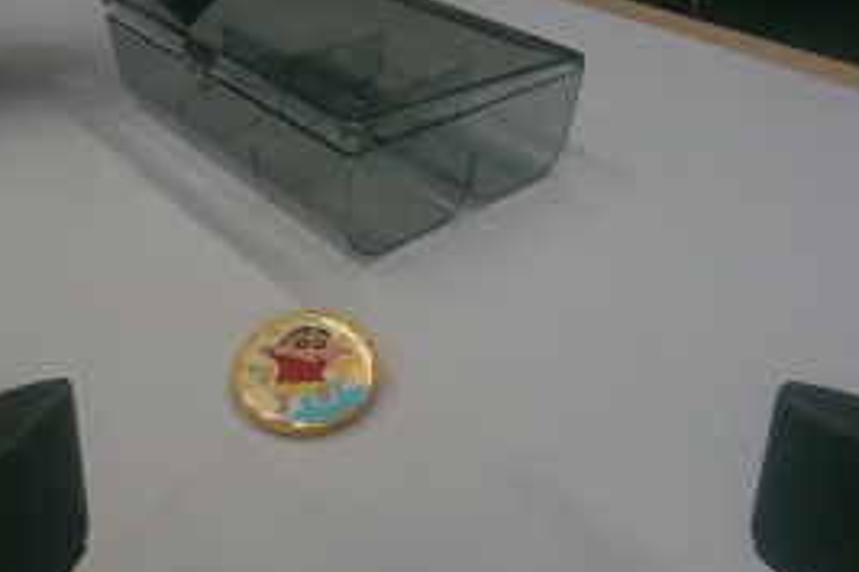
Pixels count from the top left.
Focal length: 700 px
For my lab report, what is the width of the round yellow glittery badge seen at (308, 357)? roughly 1.6 in
If I'm looking through this camera, how far away is the lid seen at (366, 59)? roughly 14.2 in
